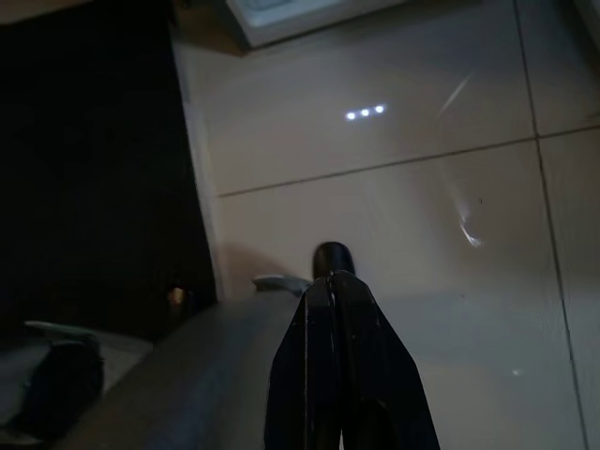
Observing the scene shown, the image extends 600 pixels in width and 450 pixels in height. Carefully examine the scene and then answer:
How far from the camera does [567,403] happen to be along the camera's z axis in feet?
1.818

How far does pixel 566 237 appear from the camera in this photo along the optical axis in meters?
0.557

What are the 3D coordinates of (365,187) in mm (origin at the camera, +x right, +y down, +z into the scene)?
(103, -53, 605)

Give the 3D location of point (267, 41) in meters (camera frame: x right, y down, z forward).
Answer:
(-0.053, -0.288, 0.611)

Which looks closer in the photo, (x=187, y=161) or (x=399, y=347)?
(x=399, y=347)

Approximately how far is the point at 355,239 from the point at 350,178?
0.098 meters

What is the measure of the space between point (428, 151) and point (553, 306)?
0.294 m

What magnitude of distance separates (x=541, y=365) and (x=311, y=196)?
1.401ft

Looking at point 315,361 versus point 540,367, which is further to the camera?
point 540,367

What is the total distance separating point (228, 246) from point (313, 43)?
13.93 inches

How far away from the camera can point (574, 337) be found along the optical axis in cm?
55.4

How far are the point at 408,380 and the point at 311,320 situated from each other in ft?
0.074

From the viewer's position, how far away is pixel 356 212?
23.83 inches

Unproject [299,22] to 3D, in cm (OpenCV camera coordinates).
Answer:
(-0.1, -29.9, 57.2)

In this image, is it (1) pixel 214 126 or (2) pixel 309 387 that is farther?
(1) pixel 214 126

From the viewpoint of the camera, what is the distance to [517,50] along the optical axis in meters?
0.583

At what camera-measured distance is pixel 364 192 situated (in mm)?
605

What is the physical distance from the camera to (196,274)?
24.87 inches

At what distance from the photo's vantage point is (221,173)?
0.641 meters

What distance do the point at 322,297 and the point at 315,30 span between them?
0.603 metres

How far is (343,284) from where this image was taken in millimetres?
90
